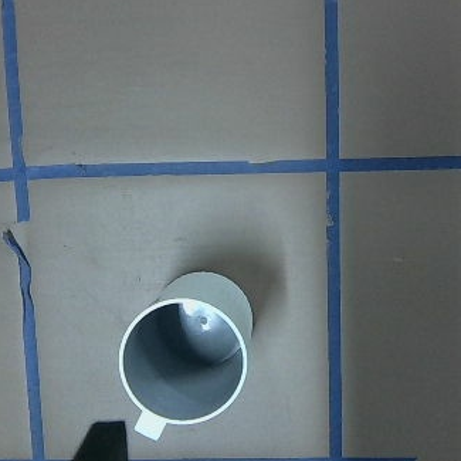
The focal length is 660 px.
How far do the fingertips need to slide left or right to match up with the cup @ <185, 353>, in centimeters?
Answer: It's 8.1 cm left.
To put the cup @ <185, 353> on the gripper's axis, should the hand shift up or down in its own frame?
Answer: It's down in the gripper's frame.
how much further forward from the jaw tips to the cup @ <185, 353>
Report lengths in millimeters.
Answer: About 347 mm.
